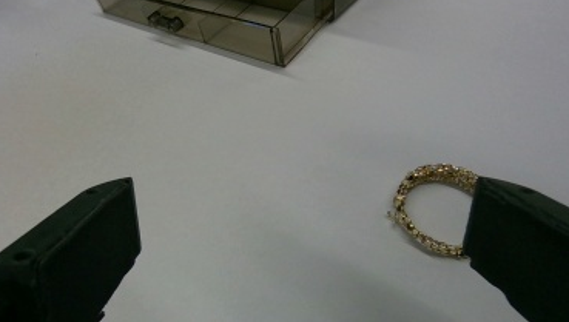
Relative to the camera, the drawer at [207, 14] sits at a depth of 24.3 cm.
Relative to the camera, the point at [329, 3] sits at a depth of 26.1 cm.
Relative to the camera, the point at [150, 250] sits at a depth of 15.9 cm.
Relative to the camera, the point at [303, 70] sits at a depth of 23.8 cm.
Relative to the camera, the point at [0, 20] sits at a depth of 35.7 cm.
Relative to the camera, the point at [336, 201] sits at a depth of 16.7 cm.
